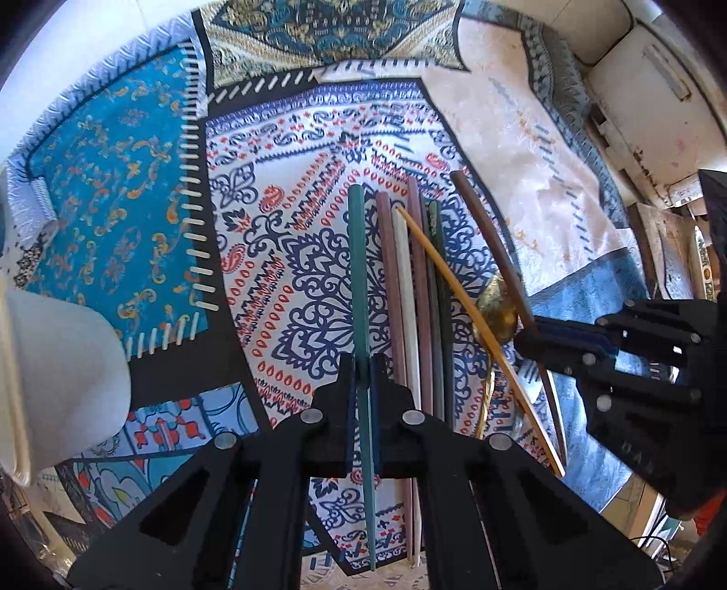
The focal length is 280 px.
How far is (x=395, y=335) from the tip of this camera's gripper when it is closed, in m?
0.02

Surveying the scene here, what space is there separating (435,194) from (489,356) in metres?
0.10

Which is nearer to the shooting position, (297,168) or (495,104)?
(297,168)

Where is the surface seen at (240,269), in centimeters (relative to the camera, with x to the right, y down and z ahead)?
(-6.4, -1.2, 13.4)

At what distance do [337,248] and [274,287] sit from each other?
39mm

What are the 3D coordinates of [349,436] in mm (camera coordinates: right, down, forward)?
(-4, 42, 74)

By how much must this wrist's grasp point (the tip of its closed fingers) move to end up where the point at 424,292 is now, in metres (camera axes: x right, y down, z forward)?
(0.032, -0.035, 0.016)

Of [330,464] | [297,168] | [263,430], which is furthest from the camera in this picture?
[297,168]

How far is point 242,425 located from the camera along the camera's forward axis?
123 millimetres

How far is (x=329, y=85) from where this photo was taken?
16.3 centimetres

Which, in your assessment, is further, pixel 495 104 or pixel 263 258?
pixel 495 104

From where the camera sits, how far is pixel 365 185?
15.5cm

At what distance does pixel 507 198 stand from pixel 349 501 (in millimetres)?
218

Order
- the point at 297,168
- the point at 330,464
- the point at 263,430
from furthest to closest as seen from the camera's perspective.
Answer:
the point at 297,168 > the point at 263,430 > the point at 330,464

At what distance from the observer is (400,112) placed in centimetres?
16.8

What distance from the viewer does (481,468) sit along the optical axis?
2.42 inches

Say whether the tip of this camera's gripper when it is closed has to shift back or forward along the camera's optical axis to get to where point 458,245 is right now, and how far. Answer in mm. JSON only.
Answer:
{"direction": "forward", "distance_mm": 26}

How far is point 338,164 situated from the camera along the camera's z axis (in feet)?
0.50

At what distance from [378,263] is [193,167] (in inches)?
5.13

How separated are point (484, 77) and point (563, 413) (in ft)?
1.03

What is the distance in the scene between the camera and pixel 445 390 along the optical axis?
0.14 m

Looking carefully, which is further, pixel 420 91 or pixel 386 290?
pixel 420 91

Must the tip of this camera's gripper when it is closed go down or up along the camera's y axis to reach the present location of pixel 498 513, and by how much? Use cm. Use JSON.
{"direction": "down", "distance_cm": 1.9}

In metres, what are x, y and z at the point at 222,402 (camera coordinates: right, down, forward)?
(-0.073, 0.057, 0.122)

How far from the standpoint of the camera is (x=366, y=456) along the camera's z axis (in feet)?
0.39

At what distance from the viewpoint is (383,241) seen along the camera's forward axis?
149 mm
